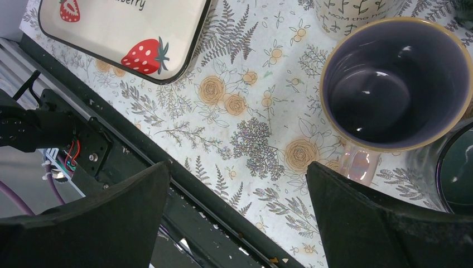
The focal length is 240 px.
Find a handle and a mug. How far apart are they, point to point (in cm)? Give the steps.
Handle: pixel (360, 159), depth ≈ 26.1 cm
Mug: pixel (396, 85), depth ≈ 24.3 cm
Gap across the image ≈ 8.2 cm
Depth gap = 26.1 - 24.3 = 1.8 cm
Straight-line distance = √(gap across the image² + depth gap²) = √(8.2² + 1.8²) = 8.4 cm
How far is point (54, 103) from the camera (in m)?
0.439
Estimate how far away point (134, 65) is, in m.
0.367
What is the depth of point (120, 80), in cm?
39.1
